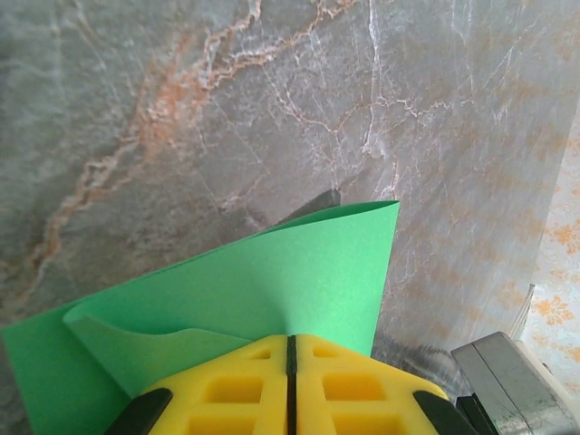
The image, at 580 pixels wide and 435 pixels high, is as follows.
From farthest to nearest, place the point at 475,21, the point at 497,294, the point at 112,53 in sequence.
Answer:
the point at 497,294 → the point at 475,21 → the point at 112,53

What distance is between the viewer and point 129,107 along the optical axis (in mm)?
52

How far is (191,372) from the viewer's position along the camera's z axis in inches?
2.73

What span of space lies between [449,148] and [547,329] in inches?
25.53

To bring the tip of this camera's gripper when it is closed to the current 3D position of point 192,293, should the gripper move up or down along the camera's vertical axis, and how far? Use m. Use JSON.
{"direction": "up", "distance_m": 0.020}

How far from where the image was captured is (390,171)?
0.385 ft

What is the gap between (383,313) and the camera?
0.468 ft

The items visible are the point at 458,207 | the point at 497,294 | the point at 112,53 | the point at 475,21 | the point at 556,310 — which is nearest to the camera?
the point at 112,53

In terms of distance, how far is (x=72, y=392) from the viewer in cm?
5.7

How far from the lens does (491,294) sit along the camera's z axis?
31.5 centimetres

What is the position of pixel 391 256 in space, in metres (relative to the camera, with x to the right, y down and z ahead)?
(0.040, 0.015, 0.135)

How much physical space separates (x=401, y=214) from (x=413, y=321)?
70 mm

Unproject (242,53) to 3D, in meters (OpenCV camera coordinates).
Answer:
(-0.008, -0.030, 0.065)

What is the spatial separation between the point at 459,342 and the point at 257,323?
23.5 cm

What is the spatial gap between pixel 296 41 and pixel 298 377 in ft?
0.22

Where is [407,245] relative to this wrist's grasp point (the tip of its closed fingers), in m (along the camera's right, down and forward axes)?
(0.048, -0.024, 0.050)

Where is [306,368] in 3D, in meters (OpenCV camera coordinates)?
(0.004, 0.030, 0.070)

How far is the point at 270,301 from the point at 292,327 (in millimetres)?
13

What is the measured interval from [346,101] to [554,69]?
288mm

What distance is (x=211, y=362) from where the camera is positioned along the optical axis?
73mm

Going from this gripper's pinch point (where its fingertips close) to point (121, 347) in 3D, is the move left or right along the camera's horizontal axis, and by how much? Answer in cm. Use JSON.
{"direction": "left", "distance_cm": 2.9}

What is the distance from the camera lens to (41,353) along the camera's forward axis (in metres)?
0.05

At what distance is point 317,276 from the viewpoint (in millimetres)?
95

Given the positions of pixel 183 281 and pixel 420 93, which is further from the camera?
pixel 420 93

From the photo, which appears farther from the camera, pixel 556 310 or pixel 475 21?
pixel 556 310

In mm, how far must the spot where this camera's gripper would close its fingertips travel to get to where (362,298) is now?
33
